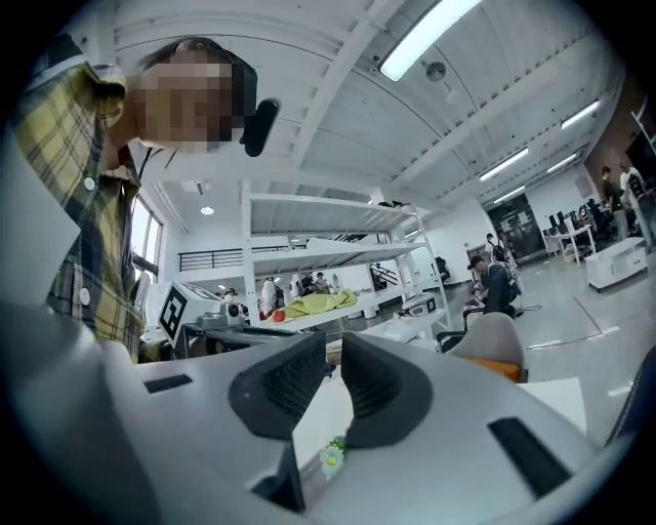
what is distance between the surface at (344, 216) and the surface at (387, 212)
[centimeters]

51.1 cm

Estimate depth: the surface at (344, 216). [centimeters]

159.1 cm

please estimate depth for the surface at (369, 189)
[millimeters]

2501 mm

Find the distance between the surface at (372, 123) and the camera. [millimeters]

1566 mm

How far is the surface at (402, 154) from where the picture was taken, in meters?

2.137 m

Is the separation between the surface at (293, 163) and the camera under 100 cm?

No

